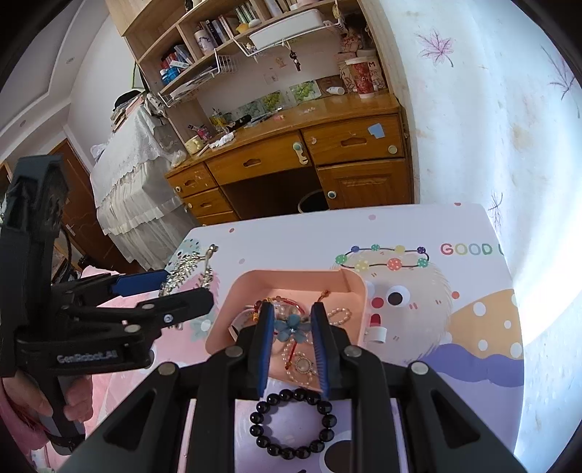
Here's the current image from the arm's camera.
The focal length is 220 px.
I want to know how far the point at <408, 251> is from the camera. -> about 27.1cm
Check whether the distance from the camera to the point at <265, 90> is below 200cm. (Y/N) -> Y
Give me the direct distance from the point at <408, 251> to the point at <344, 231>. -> about 10.9cm
